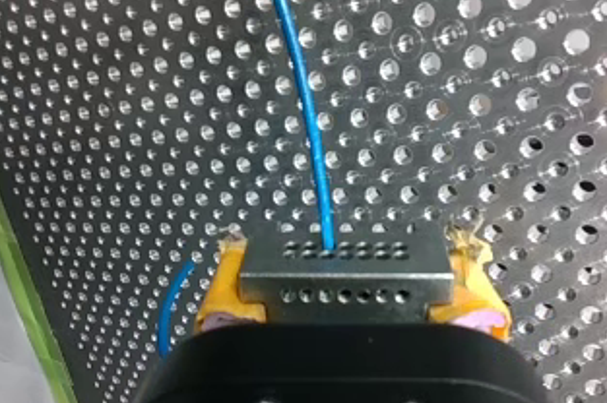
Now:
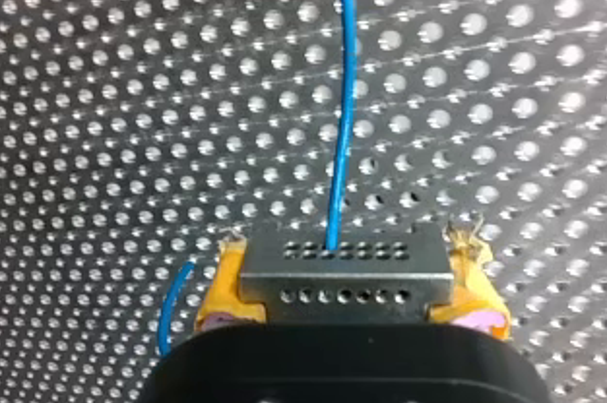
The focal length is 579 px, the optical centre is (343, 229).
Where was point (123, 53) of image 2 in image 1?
out of view
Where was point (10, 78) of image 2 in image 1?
out of view
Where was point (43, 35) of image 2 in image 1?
out of view
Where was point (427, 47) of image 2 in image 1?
out of view
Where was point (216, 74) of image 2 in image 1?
out of view
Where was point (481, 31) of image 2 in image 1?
out of view
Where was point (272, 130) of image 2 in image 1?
out of view
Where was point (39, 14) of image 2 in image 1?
out of view
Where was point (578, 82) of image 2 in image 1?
out of view
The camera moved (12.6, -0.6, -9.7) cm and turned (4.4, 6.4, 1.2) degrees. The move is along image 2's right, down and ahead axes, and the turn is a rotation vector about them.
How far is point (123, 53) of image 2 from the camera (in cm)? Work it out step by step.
Same point in image 1: out of view, so can't triangulate
Estimated depth ≈ 34.3 cm
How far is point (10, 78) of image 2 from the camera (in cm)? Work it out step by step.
Same point in image 1: out of view, so can't triangulate
Estimated depth ≈ 38.9 cm
